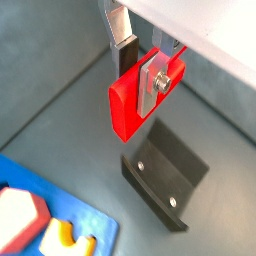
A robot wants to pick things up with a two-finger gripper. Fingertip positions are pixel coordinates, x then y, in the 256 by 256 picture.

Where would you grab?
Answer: [[142, 206], [153, 188]]

